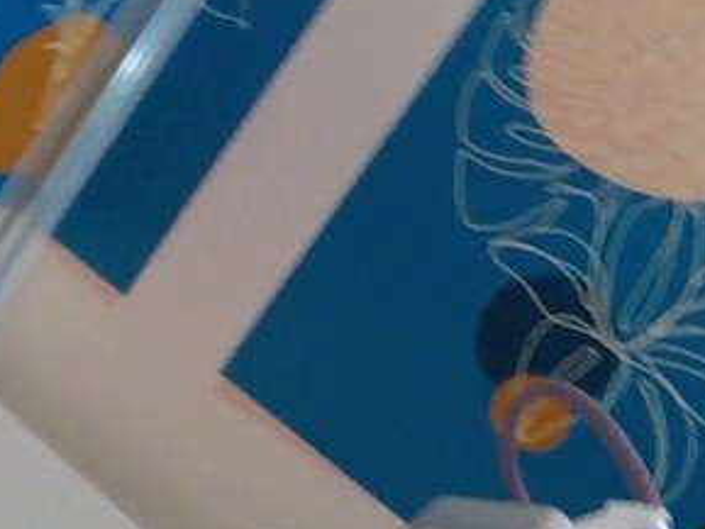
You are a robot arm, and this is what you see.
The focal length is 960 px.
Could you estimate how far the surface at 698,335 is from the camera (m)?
0.749 m
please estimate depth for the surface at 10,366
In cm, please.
87.3 cm
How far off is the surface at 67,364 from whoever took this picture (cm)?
86.1 cm
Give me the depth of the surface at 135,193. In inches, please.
33.7 in
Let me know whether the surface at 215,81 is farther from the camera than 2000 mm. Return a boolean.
false
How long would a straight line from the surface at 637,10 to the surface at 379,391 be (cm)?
37.0 cm
